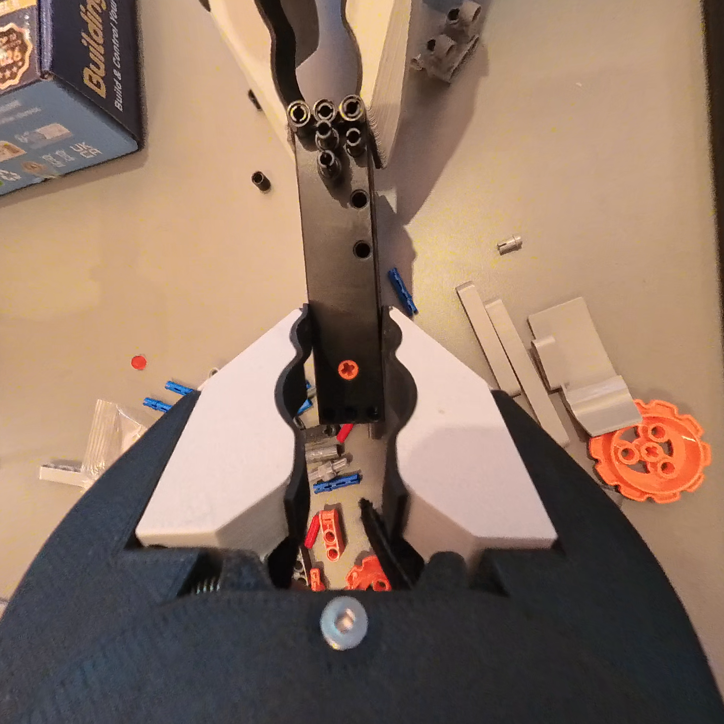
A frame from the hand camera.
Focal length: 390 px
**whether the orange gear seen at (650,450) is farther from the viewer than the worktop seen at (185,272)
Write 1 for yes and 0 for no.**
0

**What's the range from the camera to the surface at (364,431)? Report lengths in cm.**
around 19.5 centimetres

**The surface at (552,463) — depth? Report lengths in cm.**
around 7.7 centimetres

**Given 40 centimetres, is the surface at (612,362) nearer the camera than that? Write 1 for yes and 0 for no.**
1

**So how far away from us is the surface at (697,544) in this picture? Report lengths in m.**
around 0.163 metres

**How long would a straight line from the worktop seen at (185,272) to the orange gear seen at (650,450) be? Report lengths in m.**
around 0.244 metres

